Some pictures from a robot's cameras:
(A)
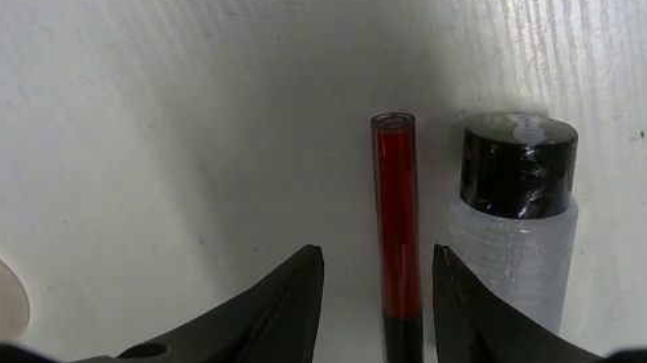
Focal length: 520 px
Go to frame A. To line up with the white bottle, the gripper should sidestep right.
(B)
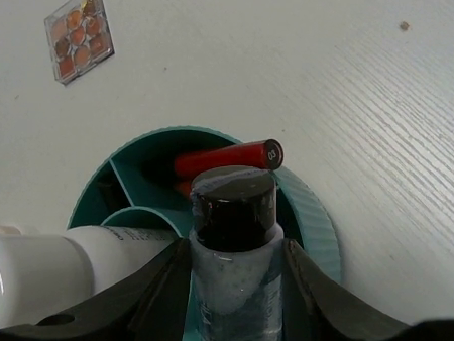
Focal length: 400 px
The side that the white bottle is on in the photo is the left.
